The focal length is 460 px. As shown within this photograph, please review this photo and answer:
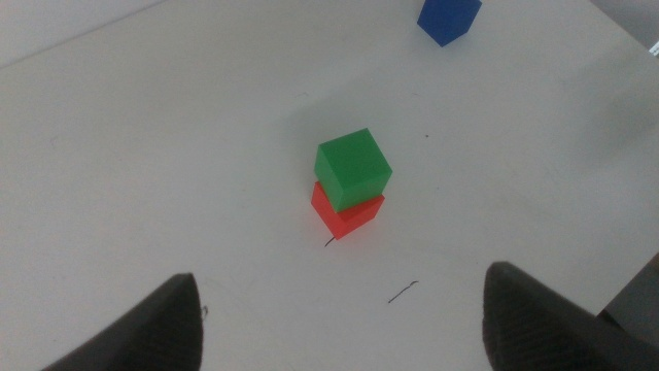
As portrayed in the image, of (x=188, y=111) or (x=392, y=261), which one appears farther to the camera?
(x=188, y=111)

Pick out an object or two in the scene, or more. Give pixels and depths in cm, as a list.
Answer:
- green cube (353, 168): 39.8 cm
- scribble (403, 294): 46.0 cm

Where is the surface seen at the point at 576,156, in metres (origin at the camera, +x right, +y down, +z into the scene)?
(0.289, -0.038, 0.560)

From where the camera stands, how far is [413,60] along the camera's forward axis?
60.7 centimetres

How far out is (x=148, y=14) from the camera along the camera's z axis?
0.598 meters

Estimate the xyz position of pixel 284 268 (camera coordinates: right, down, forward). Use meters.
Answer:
(-0.049, 0.080, 0.460)

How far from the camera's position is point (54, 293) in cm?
42.7

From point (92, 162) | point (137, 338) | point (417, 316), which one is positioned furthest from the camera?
point (92, 162)

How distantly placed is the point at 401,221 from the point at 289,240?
0.395 ft

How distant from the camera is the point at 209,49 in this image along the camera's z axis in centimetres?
58.3

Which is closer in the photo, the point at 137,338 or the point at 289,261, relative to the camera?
the point at 137,338

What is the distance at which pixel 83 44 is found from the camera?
56.5 centimetres

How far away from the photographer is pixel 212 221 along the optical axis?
47.7 centimetres

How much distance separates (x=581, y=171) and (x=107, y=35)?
0.593m

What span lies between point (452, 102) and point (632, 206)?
23.6 cm

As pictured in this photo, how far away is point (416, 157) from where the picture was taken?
1.765 feet

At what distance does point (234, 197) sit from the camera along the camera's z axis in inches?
19.35

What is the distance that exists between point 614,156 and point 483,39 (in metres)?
0.224
